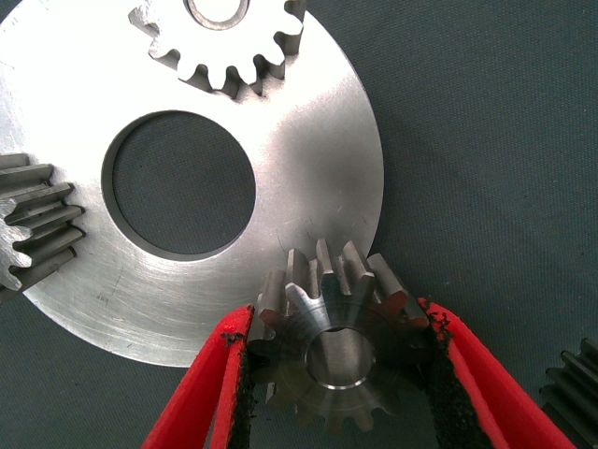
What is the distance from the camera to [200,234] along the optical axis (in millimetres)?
131

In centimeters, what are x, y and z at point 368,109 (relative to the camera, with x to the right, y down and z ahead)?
(2.2, -3.7, 12.1)

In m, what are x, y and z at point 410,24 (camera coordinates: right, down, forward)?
(0.036, -0.067, 0.122)

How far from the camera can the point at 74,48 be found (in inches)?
4.27

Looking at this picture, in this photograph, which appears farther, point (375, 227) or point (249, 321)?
point (375, 227)

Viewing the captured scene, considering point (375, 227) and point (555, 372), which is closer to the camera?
point (375, 227)

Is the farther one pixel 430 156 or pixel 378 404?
pixel 430 156

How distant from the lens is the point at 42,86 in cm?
11.0

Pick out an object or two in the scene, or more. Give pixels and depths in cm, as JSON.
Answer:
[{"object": "smaller gear", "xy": [336, 360], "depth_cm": 8.2}]

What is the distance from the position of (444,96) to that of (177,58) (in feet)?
0.296

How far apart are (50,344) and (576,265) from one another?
0.213 metres

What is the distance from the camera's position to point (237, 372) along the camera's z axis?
0.071 meters

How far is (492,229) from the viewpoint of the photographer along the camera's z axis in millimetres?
141

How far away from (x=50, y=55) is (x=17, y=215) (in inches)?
1.96

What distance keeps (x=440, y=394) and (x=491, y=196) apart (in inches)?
3.48

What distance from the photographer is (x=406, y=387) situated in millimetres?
84

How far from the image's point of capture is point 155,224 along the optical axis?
0.424 ft

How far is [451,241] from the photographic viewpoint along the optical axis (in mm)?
141
